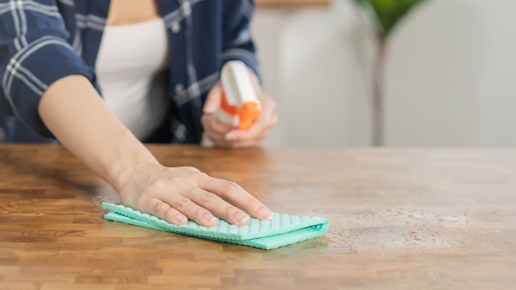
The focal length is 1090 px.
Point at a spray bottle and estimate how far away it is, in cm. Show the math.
Pixel: (237, 98)
Edges: (212, 145), (240, 61)
Size in pixels = √((240 − 212)² + (145 − 61)²) = 89 px
Real size ≈ 13.0 cm
Depth = focal length × real size / size in pixels = 1090 × 13.0 / 89 = 159.2 cm
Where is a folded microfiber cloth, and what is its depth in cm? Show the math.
Pixel: (231, 232)
Edges: (104, 216), (322, 234)
Size in pixels = √((322 − 104)² + (234 − 216)²) = 219 px
Real size ≈ 24.2 cm
Depth = focal length × real size / size in pixels = 1090 × 24.2 / 219 = 120.4 cm
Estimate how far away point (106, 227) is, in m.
1.235
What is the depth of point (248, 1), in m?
1.889
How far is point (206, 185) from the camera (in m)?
1.285
